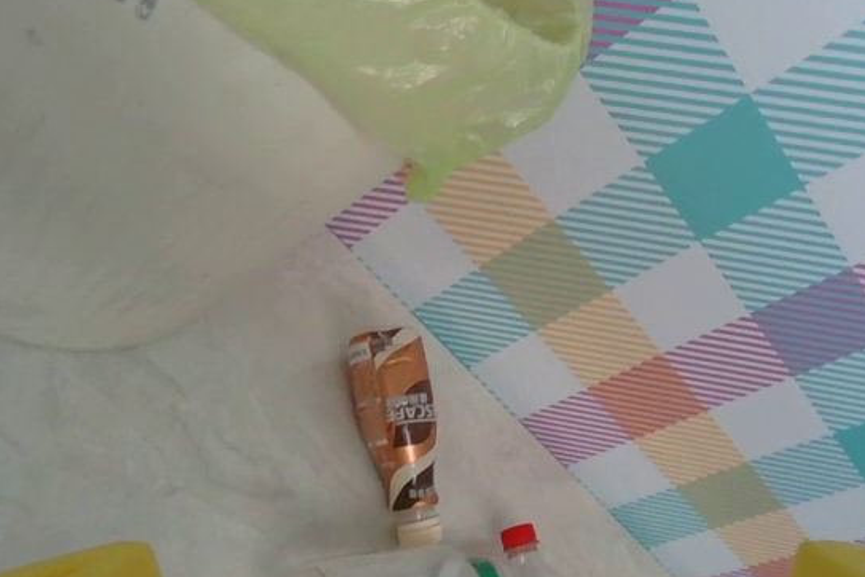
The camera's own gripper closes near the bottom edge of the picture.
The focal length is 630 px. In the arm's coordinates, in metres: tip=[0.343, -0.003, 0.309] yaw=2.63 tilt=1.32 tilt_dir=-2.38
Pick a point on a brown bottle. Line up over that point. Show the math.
Brown bottle: pixel (399, 432)
Going straight down, the gripper lands: below the picture
Offset right in the picture ~ 0.190 m
Offset up in the picture ~ 0.220 m
Picture right, in the arm's axes = (cos(yaw), sin(yaw)) = (cos(2.63), sin(2.63)) = (-0.872, 0.490)
Picture up, in the arm's axes = (-sin(yaw), cos(yaw)) = (-0.490, -0.872)
Move = offset right * picture right + offset up * picture up = 0.190 * (-0.872, 0.490) + 0.220 * (-0.490, -0.872) = (-0.273, -0.099) m
New position = tip + move = (0.343, -0.003) + (-0.273, -0.099) = (0.070, -0.102) m
Length of the move = sqrt((-0.273)**2 + (-0.099)**2) = 0.290 m
Lined up before the move (within 0.02 m)? 0.290 >= 0.02, so no
